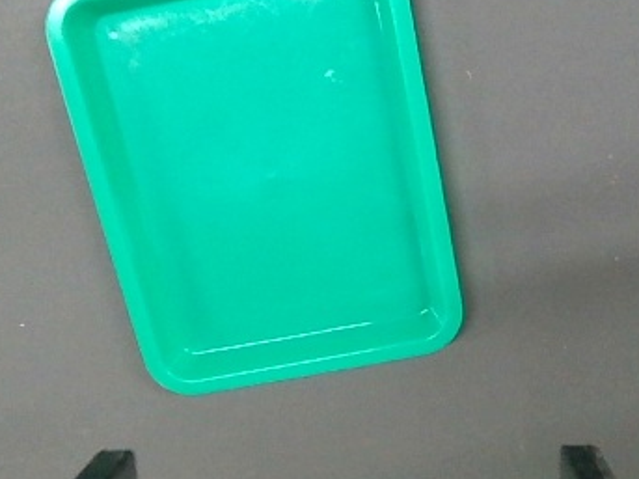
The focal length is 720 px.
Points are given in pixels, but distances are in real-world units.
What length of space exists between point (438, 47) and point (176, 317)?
0.310 m

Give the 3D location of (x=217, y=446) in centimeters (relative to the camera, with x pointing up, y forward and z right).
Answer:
(-18.5, 66.3, -9.0)

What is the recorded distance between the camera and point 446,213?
1.823 feet

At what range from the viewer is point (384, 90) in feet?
1.833

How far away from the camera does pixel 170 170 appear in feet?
1.946

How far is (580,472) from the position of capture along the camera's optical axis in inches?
5.26

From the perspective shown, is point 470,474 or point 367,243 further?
point 470,474

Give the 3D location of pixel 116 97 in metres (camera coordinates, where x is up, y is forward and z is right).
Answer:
(0.111, 0.580, -0.157)

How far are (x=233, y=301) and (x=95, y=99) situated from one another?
0.194 meters

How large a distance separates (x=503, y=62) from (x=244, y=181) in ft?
0.741

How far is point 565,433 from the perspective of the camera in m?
0.631

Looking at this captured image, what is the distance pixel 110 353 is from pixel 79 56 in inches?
9.88

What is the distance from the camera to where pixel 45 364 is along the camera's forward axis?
25.73 inches

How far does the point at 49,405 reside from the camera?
0.666 metres

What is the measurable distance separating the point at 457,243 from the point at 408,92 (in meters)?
0.136

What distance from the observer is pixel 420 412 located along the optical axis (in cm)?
63.7

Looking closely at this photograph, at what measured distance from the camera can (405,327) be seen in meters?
0.603

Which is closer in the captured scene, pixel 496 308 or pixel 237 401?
pixel 496 308

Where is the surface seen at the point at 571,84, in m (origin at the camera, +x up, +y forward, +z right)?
(0.121, 0.547, 0.197)

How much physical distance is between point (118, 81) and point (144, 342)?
21.0cm

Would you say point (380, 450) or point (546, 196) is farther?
point (380, 450)
